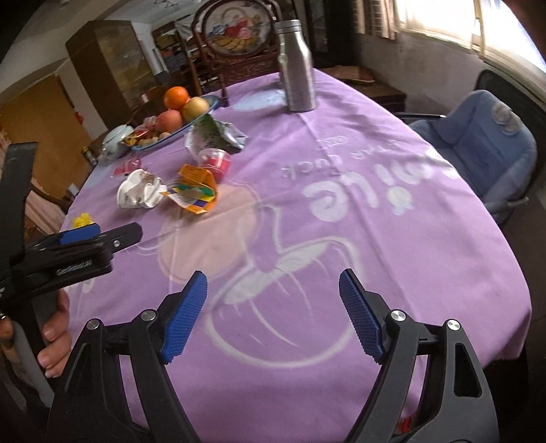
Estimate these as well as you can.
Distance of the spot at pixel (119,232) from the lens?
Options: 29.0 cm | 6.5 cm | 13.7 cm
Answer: 13.7 cm
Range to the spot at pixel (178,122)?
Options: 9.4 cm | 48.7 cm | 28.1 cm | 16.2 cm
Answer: 48.7 cm
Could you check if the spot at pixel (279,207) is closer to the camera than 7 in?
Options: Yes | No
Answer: No
